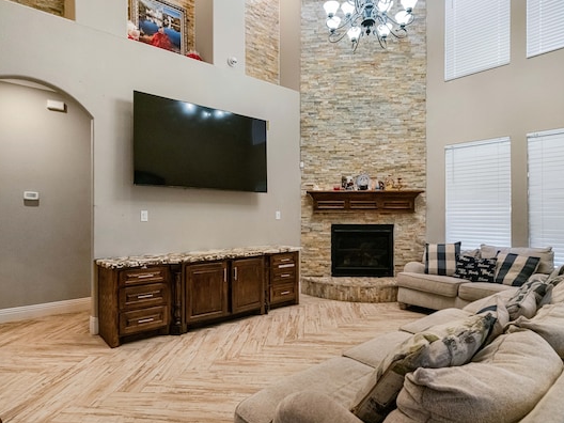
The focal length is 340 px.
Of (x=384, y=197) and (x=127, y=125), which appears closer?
(x=127, y=125)

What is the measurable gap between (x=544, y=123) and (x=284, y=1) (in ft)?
14.9

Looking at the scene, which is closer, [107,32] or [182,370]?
[182,370]

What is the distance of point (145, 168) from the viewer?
377cm

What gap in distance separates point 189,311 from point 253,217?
5.78 ft

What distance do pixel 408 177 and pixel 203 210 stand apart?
3356 millimetres

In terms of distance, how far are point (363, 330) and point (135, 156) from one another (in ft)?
10.2

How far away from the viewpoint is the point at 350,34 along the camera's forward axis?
13.3ft

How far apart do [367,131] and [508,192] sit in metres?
2.24

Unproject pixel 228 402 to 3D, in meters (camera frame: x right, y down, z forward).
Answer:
(-0.36, 1.28, 2.32)

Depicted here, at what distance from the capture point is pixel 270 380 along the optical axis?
2.61m

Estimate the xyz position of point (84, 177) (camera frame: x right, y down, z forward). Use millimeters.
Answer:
(-2604, -444, 4562)

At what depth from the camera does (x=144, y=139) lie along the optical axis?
3754mm

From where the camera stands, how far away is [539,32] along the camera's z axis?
4.47m

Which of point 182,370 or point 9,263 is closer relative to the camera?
point 182,370

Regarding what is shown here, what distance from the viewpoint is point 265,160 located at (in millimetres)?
4954

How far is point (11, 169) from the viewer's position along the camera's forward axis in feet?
13.2

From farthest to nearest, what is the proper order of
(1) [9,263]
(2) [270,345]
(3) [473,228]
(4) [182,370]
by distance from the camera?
1. (3) [473,228]
2. (1) [9,263]
3. (2) [270,345]
4. (4) [182,370]

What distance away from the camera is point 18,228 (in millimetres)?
4086

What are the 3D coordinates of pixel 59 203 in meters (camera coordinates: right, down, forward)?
(-2.81, -0.10, 4.36)

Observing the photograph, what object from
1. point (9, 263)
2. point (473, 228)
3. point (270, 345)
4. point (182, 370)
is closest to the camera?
point (182, 370)

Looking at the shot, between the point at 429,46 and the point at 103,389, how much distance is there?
6.19 metres

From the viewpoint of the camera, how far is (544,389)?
3.35ft
